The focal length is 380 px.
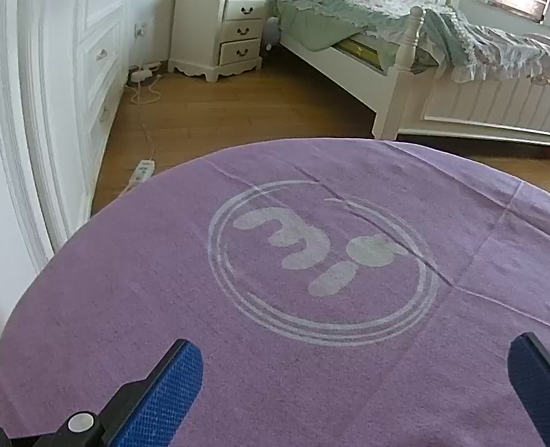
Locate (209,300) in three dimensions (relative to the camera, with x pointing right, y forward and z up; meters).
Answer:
(-0.038, 0.216, -0.043)

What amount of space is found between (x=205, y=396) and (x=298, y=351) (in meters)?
0.06

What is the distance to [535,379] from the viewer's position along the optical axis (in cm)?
7.4

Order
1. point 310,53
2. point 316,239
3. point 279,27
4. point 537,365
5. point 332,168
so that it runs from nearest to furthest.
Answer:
point 537,365 < point 316,239 < point 332,168 < point 310,53 < point 279,27

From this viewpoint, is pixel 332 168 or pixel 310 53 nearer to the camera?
pixel 332 168

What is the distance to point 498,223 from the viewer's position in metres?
0.31

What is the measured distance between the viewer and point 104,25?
1203mm

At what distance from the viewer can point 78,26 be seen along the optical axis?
0.80 m

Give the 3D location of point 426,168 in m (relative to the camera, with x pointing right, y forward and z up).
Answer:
(0.152, 0.368, 0.057)

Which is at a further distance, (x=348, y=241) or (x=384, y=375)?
(x=348, y=241)

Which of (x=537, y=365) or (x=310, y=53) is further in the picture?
(x=310, y=53)

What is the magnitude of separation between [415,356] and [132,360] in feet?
0.49

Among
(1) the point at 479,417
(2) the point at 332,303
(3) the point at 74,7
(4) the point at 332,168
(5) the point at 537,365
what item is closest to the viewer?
(5) the point at 537,365

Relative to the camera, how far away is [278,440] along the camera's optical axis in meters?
0.15

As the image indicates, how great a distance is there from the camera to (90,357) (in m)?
0.17

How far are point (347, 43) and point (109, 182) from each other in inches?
55.08

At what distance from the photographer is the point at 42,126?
0.59 m

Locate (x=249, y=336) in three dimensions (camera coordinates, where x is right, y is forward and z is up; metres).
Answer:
(-0.015, 0.198, -0.060)

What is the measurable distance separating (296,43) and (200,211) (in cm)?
258.5

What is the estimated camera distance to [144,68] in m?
2.35

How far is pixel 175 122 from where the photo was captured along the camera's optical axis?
186.6 centimetres

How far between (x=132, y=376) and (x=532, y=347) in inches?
6.71

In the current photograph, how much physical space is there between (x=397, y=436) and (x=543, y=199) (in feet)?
1.10
